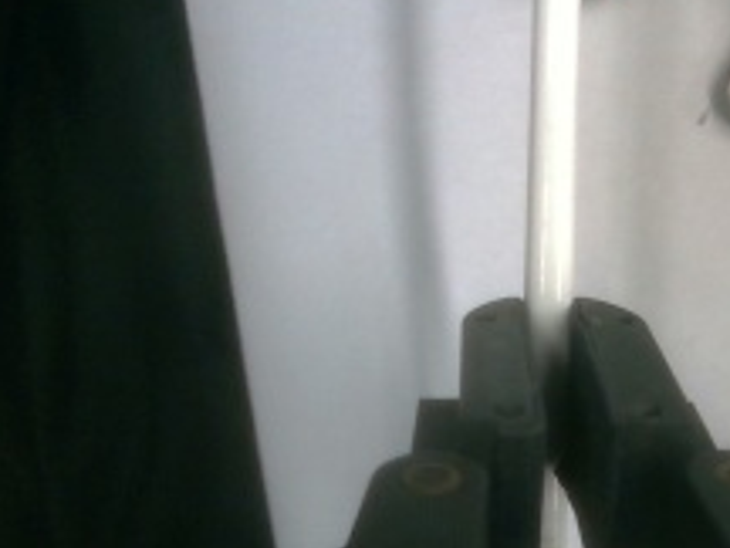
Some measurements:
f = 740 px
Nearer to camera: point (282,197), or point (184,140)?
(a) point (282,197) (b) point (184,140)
a
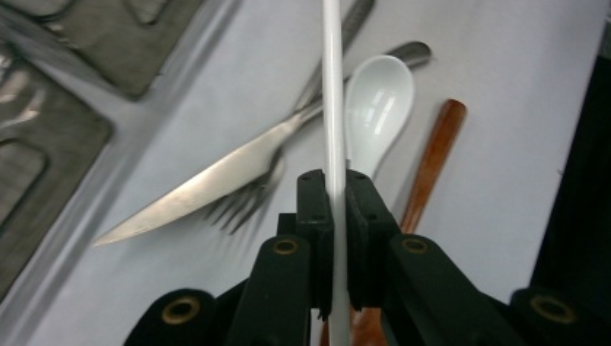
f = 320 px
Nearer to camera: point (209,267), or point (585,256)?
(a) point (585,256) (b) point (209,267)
b
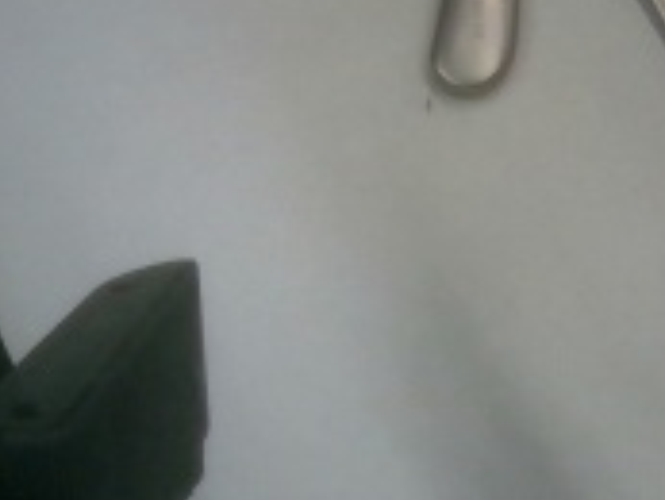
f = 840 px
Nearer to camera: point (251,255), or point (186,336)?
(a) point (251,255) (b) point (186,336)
b
